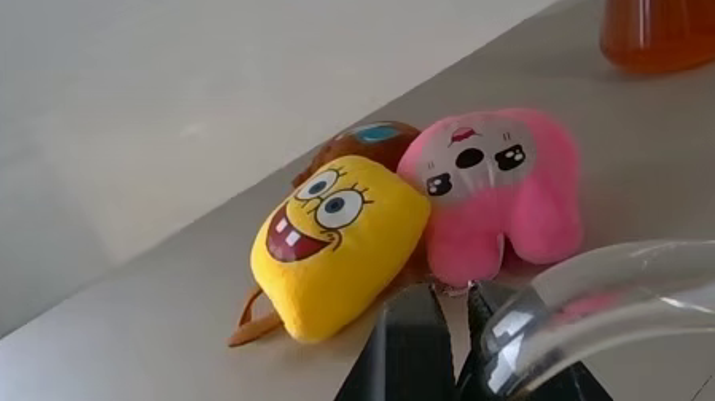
In this picture, how far from the camera is the yellow toy at (343, 236)?
Answer:
11.2 inches
I'd like the real length of the yellow toy at (343, 236), please.
Answer:
4.5 inches
Estimate the distance that separates the pink toy at (496, 169) and the yellow toy at (343, 236).
Answer:
3.0 inches
What's the range from the camera to the pink toy at (496, 169)?
Answer:
11.5 inches
